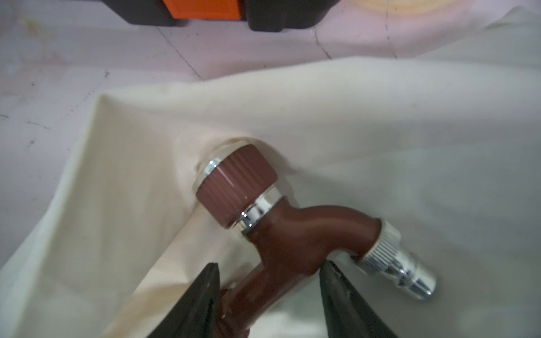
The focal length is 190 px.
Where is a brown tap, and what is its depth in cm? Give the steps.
Location: (296, 236)
Edges: (238, 142), (304, 278)
Apparent span = √((304 − 238)² + (278 − 142)²) = 151 px
True span ≈ 6.5 cm
Distance from the camera = focal length × true span / apparent span = 190 × 6.5 / 151 = 8.2 cm
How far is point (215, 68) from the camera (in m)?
0.124
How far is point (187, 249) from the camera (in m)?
0.122
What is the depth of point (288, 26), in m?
0.112
